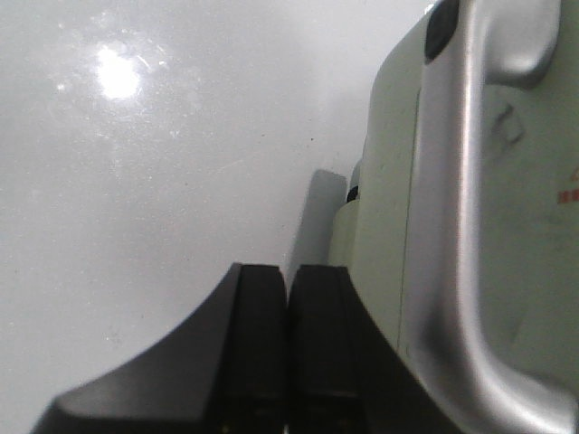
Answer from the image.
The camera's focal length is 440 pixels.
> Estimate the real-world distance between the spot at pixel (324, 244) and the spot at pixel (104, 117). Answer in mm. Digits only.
188
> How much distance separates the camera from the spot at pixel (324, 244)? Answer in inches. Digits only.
14
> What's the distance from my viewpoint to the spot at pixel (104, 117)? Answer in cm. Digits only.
30
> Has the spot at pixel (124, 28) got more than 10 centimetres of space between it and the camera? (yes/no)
yes
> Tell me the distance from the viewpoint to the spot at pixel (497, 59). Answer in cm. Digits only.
15
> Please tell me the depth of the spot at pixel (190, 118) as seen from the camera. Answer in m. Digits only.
0.33
